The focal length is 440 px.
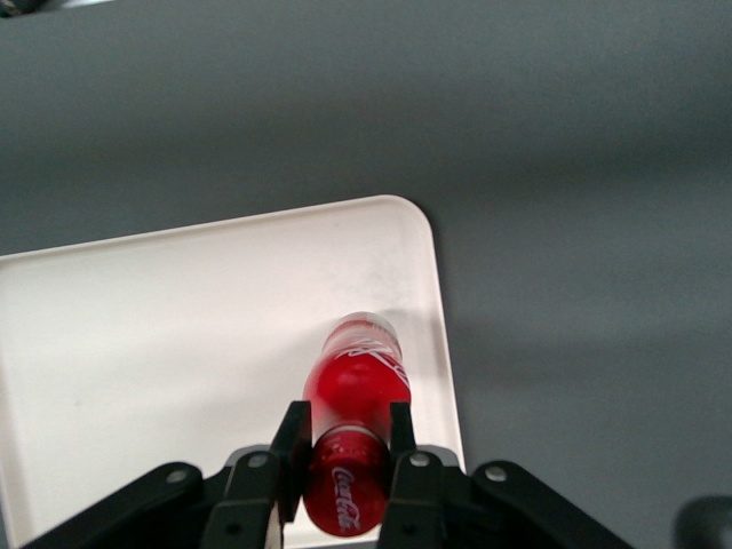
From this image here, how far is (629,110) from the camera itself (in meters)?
0.33

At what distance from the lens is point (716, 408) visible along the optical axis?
337mm

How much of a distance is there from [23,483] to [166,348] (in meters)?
0.17

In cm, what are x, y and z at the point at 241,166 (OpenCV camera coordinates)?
(-10.1, -8.4, 34.2)

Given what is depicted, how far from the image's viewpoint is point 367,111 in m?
0.34

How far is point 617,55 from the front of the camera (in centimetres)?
32.5

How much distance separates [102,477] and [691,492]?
47.4 cm

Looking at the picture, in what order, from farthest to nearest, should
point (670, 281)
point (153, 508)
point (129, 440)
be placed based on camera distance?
1. point (129, 440)
2. point (670, 281)
3. point (153, 508)

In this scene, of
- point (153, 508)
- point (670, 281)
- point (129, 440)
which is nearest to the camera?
point (153, 508)

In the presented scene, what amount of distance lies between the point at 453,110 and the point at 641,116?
140 mm

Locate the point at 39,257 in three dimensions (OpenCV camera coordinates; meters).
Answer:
(-0.269, -0.014, 0.353)

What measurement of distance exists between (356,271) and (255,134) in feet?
0.43

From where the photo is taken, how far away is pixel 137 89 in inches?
13.47

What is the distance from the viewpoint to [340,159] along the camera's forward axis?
33.8 cm

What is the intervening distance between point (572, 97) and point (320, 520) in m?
0.33

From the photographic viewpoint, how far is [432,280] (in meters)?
0.34

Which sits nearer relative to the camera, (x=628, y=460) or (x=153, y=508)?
(x=153, y=508)

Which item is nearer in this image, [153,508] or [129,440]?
[153,508]

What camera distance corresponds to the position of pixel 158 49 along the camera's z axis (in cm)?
34.0

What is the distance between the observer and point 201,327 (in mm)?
350

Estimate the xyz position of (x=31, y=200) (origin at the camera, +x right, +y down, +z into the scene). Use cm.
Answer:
(-27.3, -6.0, 35.1)

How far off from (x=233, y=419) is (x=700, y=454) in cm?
36.8

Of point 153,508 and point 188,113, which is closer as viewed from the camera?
point 153,508
